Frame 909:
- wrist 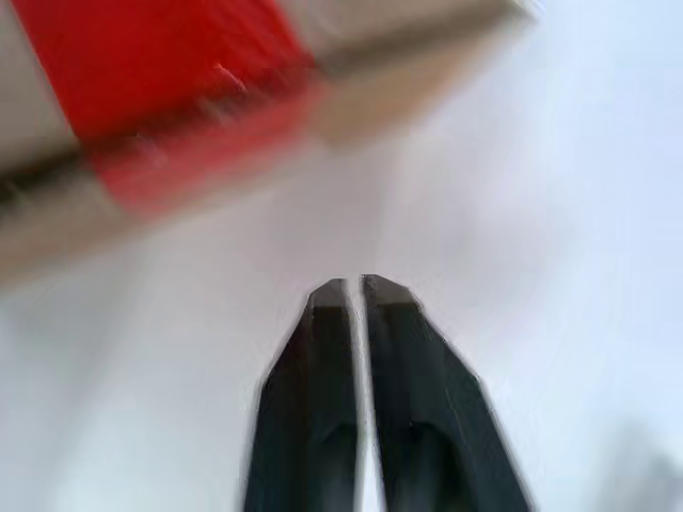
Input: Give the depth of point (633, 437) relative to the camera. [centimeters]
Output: 15.1 cm
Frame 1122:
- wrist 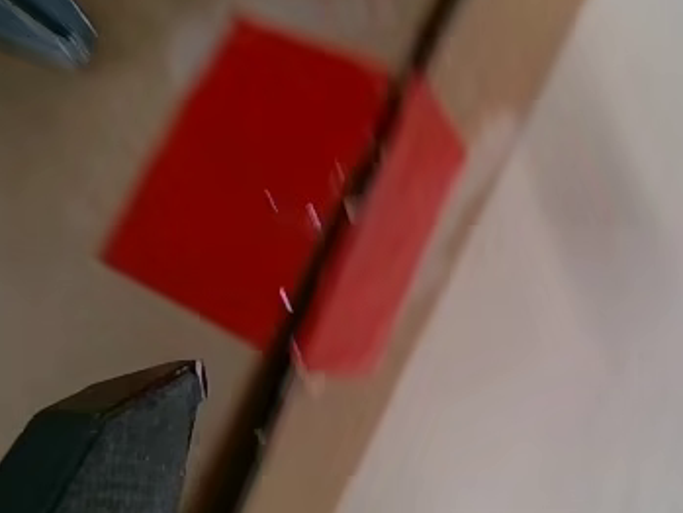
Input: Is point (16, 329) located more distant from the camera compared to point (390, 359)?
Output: Nope
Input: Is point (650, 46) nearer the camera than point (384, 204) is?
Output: Nope
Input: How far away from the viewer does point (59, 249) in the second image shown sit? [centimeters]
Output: 12.7 cm
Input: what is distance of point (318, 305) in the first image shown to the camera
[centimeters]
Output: 7.8 cm
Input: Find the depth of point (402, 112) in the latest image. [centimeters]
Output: 11.2 cm
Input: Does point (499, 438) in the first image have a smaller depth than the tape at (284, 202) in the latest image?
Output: Yep
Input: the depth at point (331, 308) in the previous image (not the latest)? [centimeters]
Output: 7.7 cm
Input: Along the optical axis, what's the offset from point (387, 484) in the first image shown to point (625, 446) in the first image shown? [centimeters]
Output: 8.2 cm
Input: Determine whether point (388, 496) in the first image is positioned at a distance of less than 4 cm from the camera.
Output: Nope
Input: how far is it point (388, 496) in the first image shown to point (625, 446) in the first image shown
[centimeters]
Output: 13.0 cm
